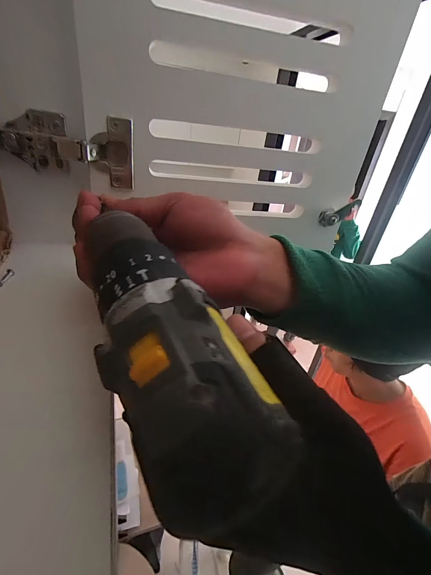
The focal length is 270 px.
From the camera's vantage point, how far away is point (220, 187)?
29.5 cm

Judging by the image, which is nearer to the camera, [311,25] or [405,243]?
[311,25]

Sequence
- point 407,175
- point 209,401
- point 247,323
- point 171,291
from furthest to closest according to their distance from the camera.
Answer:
1. point 407,175
2. point 247,323
3. point 171,291
4. point 209,401

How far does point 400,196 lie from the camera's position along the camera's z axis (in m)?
1.021

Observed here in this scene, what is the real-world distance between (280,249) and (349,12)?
221 millimetres

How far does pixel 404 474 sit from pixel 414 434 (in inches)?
8.31

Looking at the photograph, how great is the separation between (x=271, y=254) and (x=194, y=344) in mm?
128

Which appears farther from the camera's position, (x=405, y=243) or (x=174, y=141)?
(x=405, y=243)

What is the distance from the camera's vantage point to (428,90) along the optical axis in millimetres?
861

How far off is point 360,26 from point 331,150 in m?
0.098

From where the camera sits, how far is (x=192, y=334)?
0.320 ft

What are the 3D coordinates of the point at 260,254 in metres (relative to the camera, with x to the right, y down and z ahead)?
(0.032, -0.024, 0.198)

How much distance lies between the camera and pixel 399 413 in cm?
68.1

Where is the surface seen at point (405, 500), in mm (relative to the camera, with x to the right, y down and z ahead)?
(304, 343, 451)

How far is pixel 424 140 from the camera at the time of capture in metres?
0.924

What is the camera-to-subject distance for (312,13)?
0.774ft

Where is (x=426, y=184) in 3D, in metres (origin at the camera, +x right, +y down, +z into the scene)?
(0.735, -0.359, 0.976)

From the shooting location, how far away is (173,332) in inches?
3.77

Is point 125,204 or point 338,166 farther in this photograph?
point 338,166

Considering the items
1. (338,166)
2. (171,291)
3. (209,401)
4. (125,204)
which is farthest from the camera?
(338,166)

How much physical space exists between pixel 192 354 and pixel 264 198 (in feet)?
0.861

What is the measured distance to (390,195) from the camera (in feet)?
3.396
